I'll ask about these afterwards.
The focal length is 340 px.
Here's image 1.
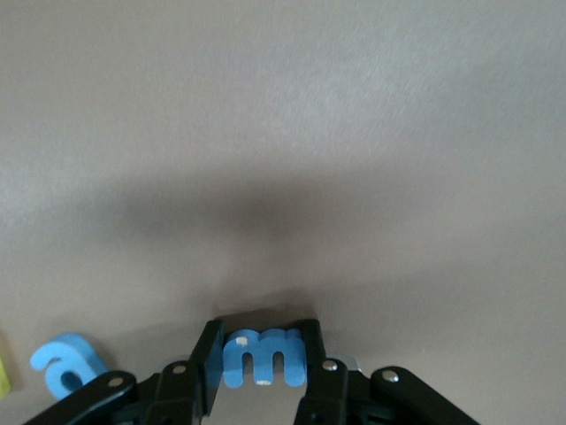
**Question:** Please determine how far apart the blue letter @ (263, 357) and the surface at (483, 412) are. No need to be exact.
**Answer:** Approximately 11 cm

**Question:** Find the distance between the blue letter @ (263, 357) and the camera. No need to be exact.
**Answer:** Approximately 14 cm

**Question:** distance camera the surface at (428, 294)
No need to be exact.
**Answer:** Approximately 15 cm

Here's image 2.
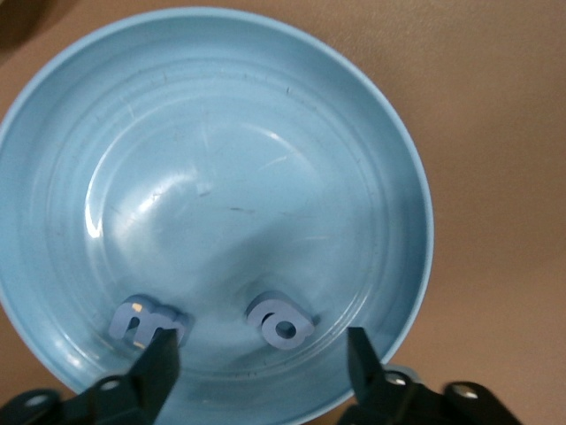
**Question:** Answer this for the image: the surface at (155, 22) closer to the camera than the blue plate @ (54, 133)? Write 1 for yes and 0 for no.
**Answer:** 1

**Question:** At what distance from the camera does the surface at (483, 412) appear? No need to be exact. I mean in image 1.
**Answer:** Approximately 16 cm

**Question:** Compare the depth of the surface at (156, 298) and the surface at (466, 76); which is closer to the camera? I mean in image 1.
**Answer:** The surface at (466, 76)

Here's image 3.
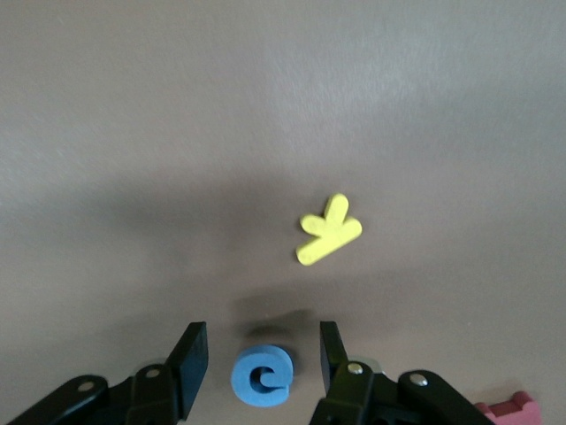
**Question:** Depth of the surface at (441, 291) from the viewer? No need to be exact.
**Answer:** Approximately 18 cm

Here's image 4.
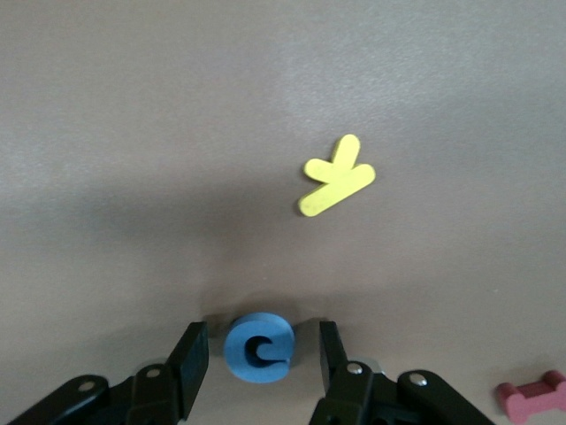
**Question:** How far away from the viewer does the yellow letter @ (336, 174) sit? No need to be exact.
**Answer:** Approximately 14 cm

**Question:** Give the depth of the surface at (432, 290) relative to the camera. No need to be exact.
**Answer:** Approximately 16 cm

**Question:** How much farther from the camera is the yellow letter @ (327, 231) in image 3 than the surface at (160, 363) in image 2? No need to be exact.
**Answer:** 3 cm

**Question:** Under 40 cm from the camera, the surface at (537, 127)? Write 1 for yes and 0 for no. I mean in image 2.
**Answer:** 1

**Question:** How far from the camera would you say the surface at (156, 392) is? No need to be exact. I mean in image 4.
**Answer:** Approximately 10 cm

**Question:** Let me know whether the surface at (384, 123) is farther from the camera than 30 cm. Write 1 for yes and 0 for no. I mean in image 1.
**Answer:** 0

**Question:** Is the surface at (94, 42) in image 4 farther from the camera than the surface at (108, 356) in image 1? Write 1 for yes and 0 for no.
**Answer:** 0

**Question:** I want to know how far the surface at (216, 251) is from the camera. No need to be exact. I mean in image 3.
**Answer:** Approximately 17 cm

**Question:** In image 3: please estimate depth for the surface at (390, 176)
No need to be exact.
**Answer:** Approximately 16 cm

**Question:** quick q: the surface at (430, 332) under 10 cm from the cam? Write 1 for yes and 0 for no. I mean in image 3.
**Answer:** 0

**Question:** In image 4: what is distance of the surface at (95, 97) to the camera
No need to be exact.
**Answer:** Approximately 14 cm

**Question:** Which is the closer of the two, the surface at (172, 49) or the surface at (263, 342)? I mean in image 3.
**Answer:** The surface at (172, 49)

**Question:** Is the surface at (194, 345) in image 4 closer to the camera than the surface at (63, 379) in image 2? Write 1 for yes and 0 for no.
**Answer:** 1

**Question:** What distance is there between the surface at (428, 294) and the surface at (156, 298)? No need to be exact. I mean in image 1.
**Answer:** Approximately 12 cm

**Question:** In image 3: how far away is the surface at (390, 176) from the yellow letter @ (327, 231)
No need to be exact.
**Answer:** Approximately 4 cm

